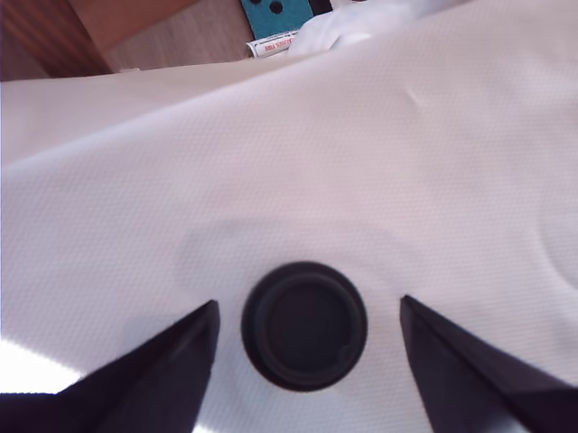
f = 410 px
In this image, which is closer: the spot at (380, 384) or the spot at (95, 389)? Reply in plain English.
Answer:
The spot at (95, 389).
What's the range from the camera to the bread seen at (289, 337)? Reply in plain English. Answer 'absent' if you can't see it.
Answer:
absent
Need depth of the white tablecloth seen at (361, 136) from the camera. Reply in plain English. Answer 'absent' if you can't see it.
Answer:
That's 164 mm.
